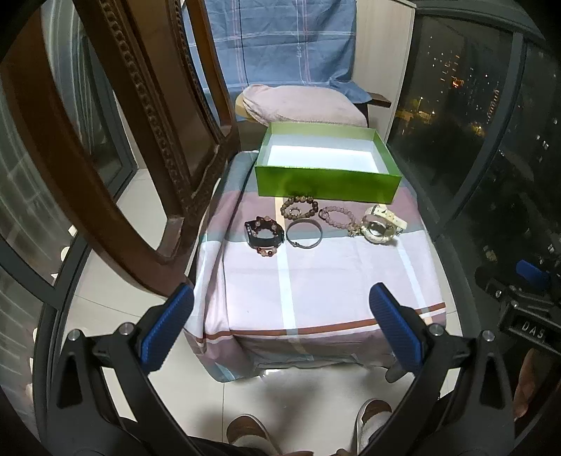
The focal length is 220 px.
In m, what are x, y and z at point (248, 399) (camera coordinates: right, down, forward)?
(-0.095, 0.522, 0.472)

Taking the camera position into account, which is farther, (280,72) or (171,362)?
(280,72)

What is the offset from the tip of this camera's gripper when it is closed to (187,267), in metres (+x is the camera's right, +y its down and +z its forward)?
(-0.116, 0.021, 0.120)

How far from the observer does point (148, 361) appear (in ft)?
0.18

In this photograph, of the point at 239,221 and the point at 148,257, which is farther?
the point at 239,221

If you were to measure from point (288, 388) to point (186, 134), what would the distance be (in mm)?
677

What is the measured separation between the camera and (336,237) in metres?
0.35

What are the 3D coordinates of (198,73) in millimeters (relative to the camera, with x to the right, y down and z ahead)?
(-393, -724, 803)

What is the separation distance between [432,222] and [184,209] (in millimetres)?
1055

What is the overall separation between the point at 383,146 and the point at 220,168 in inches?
13.83

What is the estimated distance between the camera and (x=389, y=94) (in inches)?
39.61

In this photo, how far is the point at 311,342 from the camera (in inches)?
10.08

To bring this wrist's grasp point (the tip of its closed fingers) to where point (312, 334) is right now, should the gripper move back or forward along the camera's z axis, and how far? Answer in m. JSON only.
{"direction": "forward", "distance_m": 0.120}

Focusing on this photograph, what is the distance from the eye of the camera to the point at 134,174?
114.6cm

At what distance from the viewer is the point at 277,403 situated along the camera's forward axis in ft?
1.53

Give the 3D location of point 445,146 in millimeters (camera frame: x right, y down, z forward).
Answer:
(781, -360, 746)

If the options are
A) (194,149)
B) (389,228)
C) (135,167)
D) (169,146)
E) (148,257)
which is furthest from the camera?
(135,167)

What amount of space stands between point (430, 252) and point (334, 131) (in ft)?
1.18

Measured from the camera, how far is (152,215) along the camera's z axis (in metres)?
0.94

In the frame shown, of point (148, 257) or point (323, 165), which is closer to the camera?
point (148, 257)

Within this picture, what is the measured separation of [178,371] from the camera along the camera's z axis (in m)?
0.51

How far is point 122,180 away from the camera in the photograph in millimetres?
1037

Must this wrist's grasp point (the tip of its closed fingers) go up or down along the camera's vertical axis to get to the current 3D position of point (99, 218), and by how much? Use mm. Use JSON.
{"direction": "up", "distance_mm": 38}

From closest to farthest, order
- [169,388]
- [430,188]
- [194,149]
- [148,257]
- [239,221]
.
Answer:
1. [148,257]
2. [194,149]
3. [239,221]
4. [169,388]
5. [430,188]

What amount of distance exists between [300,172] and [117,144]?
1216mm

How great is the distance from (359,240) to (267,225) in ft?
0.52

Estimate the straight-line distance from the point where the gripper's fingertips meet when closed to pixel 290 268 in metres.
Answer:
0.19
